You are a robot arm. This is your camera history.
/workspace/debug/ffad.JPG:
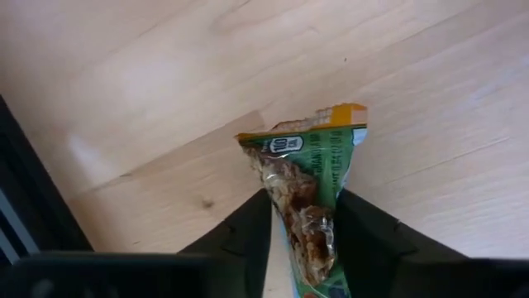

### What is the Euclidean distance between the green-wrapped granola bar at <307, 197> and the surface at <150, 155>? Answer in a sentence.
The surface at <150, 155> lies at a distance from the green-wrapped granola bar at <307, 197> of about 3.0 inches.

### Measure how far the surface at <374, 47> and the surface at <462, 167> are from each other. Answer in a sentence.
The surface at <374, 47> and the surface at <462, 167> sit about 2.4 inches from each other.

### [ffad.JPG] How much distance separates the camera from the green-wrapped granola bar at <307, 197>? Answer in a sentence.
Relative to the camera, the green-wrapped granola bar at <307, 197> sits at a depth of 3.4 inches.

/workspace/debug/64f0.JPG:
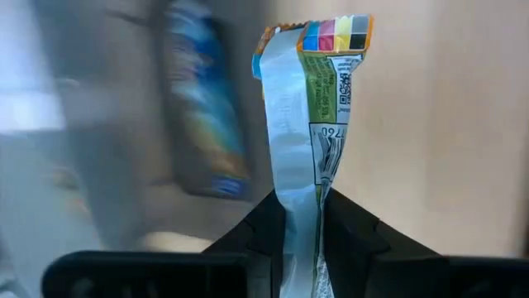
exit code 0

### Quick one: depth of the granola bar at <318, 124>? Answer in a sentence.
As far as I can tell, the granola bar at <318, 124> is 3.2 inches from the camera.

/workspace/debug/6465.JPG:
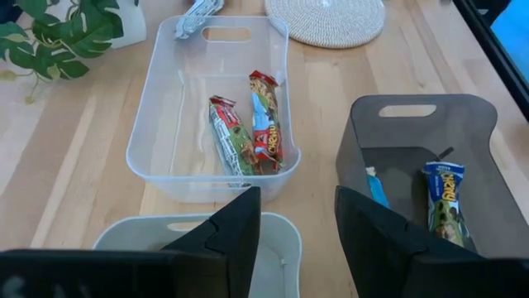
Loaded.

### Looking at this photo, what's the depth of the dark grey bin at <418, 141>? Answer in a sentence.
Relative to the camera, the dark grey bin at <418, 141> sits at a depth of 12.1 inches.

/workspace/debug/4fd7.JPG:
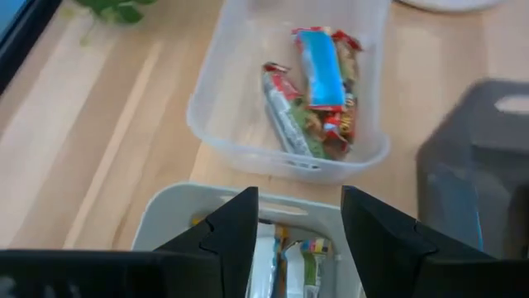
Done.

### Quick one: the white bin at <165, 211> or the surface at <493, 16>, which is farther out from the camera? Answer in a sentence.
Ranking the surface at <493, 16> and the white bin at <165, 211> by depth, the farther comes out as the surface at <493, 16>.

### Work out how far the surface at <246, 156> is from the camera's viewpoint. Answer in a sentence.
Relative to the camera, the surface at <246, 156> sits at a depth of 8.3 inches.

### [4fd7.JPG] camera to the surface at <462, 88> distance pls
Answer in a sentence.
As far as I can tell, the surface at <462, 88> is 11.1 inches from the camera.

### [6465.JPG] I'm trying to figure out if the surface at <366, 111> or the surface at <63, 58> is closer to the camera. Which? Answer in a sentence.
Of the surface at <366, 111> and the surface at <63, 58>, the lower depth value goes to the surface at <366, 111>.

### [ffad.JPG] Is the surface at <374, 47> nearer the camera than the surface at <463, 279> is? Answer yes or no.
no

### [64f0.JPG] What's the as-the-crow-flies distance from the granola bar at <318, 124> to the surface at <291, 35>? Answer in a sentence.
The surface at <291, 35> lies at a distance from the granola bar at <318, 124> of about 1.2 inches.

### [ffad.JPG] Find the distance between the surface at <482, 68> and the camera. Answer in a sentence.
As far as I can tell, the surface at <482, 68> is 3.9 inches from the camera.

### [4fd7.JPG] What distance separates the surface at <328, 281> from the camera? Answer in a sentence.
Along the camera's viewing axis, the surface at <328, 281> is 8.4 inches out.

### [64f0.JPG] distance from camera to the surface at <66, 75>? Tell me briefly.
The surface at <66, 75> sits 11.4 inches from the camera.

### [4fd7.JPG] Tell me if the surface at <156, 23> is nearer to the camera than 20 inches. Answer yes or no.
yes

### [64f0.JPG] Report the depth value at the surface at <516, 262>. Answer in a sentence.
The z-distance from the camera to the surface at <516, 262> is 1.3 inches.

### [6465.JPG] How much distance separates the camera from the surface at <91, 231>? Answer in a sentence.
The distance between the lens and the surface at <91, 231> is 10.1 inches.

